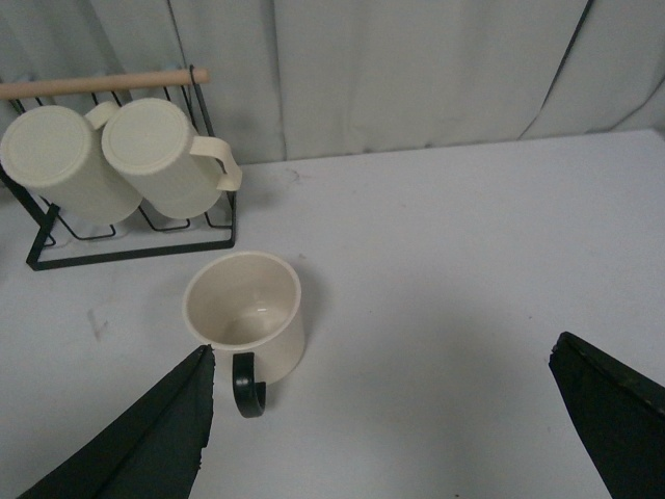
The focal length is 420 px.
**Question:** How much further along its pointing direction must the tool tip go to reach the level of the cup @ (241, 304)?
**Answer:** 24.8 cm

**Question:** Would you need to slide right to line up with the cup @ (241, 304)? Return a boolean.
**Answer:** False

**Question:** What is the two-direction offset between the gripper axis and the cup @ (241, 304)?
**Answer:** 9.8 cm to the left, 17.3 cm down

